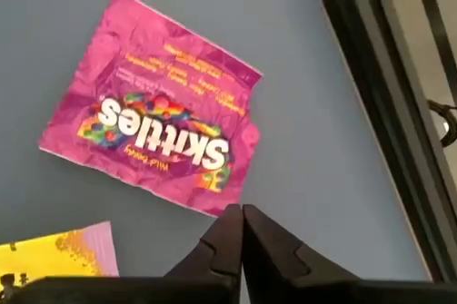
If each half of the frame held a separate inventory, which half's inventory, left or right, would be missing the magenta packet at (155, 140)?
right
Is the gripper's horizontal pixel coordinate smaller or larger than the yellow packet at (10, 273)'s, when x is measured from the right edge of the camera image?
smaller
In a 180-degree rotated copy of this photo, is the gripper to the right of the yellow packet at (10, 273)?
no
